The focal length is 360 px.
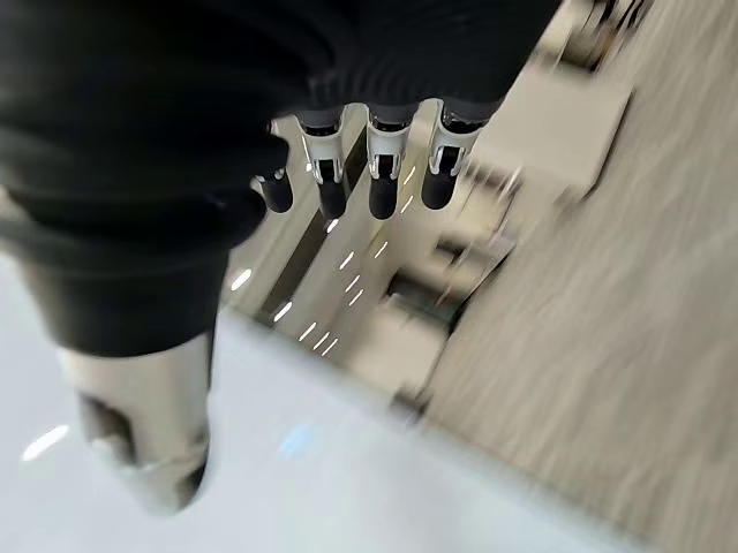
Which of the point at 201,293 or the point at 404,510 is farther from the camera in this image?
the point at 404,510

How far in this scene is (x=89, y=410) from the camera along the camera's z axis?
0.284 feet

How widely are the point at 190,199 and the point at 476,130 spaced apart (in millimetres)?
116

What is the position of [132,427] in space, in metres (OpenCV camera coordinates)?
(-0.054, 0.033, 0.090)

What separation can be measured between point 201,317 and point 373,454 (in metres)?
0.477

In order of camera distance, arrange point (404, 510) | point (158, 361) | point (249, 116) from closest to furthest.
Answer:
point (249, 116), point (158, 361), point (404, 510)

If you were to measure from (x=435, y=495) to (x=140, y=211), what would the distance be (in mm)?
517

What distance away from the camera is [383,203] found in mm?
185

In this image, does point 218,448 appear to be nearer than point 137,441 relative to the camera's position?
No

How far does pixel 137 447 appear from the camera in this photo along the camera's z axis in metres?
0.094

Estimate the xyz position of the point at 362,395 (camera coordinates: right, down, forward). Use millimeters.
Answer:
(16, 146, 521)

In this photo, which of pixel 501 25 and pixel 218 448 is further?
pixel 218 448

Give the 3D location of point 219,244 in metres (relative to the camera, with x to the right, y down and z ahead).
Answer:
(-0.022, -0.008, 0.061)

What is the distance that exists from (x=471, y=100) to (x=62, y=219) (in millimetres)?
81

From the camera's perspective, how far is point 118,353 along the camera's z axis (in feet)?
0.228

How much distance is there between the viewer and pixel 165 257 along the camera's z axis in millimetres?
56

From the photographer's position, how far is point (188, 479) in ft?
0.361

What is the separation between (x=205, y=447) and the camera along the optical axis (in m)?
0.109

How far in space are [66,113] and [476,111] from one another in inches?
3.39

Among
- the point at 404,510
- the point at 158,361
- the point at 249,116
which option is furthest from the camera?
the point at 404,510

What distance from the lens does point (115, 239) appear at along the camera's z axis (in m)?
0.052

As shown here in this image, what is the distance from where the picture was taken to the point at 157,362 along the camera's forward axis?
0.079 meters

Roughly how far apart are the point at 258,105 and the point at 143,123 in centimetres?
1.5
